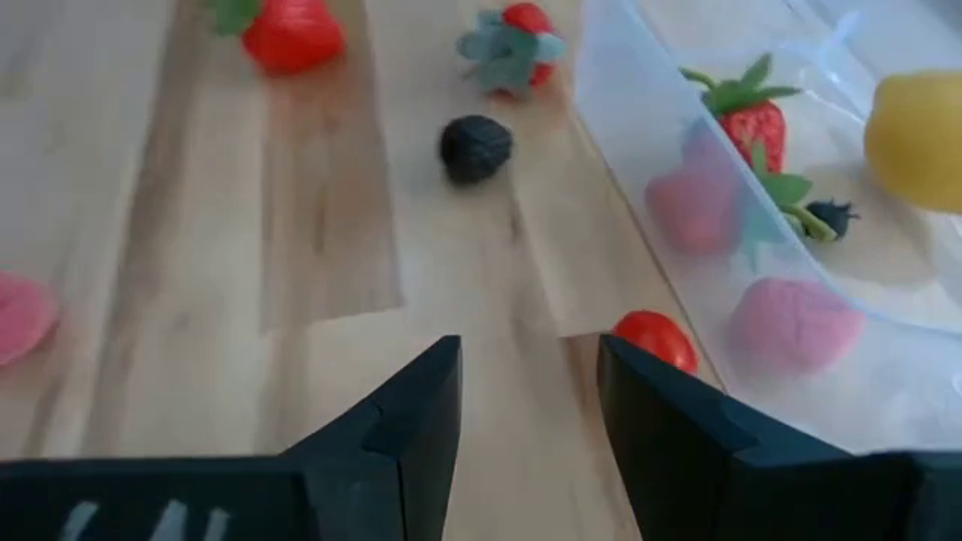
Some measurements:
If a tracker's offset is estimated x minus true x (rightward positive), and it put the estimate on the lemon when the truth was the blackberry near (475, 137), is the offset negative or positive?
Positive
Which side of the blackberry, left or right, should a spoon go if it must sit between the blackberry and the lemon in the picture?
Right
